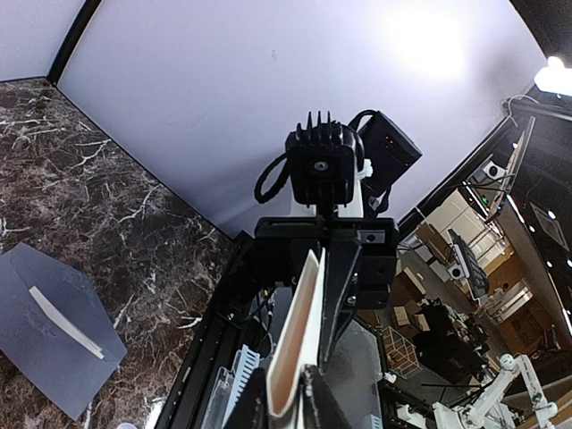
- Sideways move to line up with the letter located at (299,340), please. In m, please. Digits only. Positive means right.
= 0.005
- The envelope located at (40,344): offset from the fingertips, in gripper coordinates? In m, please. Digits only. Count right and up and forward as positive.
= -0.286, -0.161, 0.117
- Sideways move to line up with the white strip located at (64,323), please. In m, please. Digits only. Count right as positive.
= -0.277
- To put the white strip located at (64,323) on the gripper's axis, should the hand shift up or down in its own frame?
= down
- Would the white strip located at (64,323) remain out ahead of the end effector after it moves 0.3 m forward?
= no
